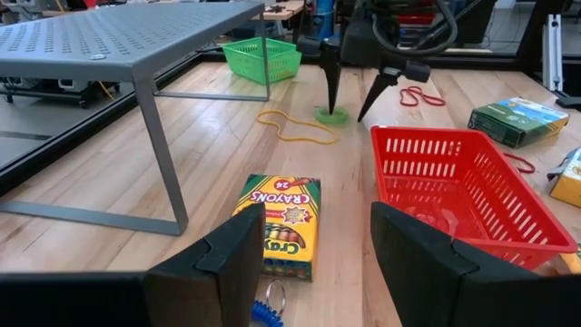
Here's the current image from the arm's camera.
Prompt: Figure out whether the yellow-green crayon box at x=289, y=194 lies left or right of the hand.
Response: left

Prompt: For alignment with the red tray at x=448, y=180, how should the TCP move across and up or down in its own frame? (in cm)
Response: 15.8 right, then 6.7 down

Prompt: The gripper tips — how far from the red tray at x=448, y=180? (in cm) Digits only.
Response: 26.2

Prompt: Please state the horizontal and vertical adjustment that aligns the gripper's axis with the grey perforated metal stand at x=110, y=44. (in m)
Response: 0.153 left, then 0.067 up

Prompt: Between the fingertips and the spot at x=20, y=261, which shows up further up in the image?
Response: The fingertips

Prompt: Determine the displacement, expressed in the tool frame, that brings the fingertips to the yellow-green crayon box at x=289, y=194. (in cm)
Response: 1.4 left, then 6.2 down, then 14.9 forward

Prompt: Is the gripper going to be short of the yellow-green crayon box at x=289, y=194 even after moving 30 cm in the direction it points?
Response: No

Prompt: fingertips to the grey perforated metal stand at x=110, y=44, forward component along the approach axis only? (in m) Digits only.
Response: 0.149

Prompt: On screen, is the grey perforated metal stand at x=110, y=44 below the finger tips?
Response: No

